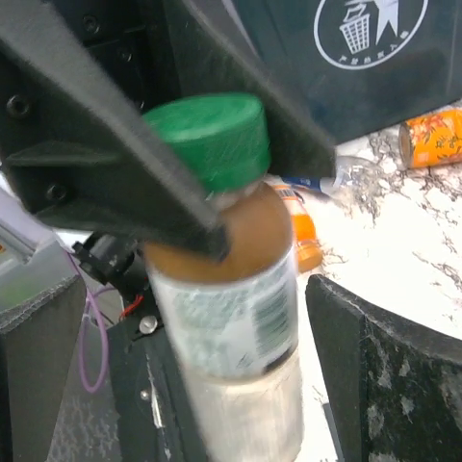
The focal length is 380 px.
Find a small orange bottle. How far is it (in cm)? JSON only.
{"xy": [449, 137], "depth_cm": 47.0}
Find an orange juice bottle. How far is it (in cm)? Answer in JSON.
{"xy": [309, 254], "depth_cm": 47.3}
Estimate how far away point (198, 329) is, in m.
0.130
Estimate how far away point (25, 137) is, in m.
0.117
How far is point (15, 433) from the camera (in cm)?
9.6
